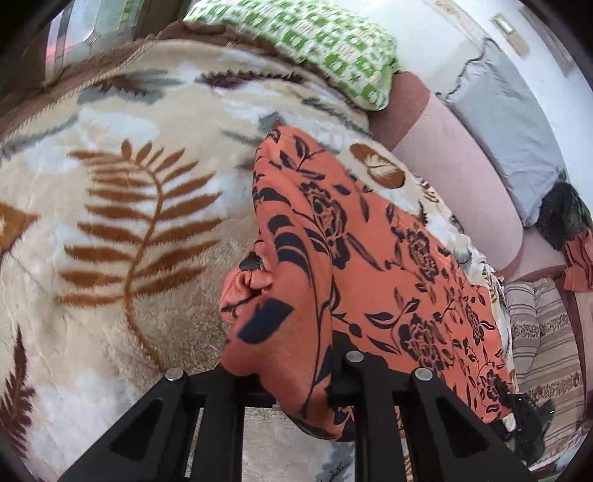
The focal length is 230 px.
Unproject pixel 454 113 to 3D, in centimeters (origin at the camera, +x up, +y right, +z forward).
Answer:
(42.1, 47.4, 45.1)

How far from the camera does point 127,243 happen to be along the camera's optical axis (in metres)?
0.110

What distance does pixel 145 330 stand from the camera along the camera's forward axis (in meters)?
0.091

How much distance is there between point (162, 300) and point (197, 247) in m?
0.043

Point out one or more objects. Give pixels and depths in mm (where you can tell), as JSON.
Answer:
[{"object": "grey cushion", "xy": [508, 122]}, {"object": "striped cushion", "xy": [541, 341]}, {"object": "pink bolster", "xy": [456, 178], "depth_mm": 470}]

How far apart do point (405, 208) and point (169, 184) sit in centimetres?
33.7

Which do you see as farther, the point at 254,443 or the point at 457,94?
the point at 457,94

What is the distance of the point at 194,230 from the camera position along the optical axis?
14.1 centimetres

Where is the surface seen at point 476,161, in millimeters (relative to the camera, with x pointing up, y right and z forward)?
(262, 505, 445)

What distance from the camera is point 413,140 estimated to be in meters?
0.450

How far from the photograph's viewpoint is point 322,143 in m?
0.292

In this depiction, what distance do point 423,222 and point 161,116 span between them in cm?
41.6

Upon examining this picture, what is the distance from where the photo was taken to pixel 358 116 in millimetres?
416

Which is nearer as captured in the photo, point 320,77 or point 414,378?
point 414,378

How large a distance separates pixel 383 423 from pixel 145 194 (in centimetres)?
17.9

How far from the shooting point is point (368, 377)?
69 millimetres

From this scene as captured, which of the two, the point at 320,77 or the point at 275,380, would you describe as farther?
the point at 320,77

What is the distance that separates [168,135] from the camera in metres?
0.165
